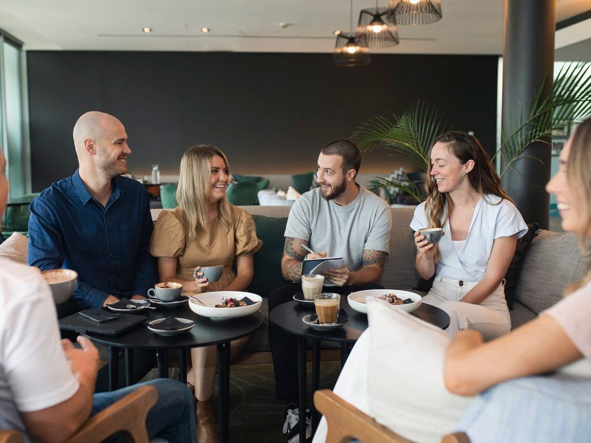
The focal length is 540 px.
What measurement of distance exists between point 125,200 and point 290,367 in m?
1.14

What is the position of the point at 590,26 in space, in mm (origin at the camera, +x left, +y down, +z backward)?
(-3990, -2631, -7233)

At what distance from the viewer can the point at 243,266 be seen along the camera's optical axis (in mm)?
2819

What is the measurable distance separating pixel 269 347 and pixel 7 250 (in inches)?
54.4

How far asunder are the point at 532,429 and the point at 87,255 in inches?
84.2

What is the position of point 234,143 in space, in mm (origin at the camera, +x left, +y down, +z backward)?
(1048, -1359, -9276)

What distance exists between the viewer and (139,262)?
270 centimetres

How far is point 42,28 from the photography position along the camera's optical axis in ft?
24.7

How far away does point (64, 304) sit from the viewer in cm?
234

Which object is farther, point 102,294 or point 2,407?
point 102,294

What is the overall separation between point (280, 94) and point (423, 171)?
3040mm

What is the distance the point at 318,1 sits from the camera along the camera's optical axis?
650cm

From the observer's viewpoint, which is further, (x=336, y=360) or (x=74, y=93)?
(x=74, y=93)

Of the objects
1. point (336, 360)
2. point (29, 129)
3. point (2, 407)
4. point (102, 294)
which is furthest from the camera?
point (29, 129)

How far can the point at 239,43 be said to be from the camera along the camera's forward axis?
8.62 metres

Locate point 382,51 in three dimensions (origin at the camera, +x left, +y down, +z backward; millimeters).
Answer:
(-1519, -2956, -9325)

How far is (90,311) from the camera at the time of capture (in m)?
1.91

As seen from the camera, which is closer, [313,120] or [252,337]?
[252,337]

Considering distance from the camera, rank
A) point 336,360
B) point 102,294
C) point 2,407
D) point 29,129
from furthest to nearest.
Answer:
1. point 29,129
2. point 336,360
3. point 102,294
4. point 2,407

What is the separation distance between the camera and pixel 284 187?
9086 mm

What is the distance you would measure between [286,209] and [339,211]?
77cm

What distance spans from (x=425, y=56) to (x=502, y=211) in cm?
766

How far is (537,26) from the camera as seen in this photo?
154 inches
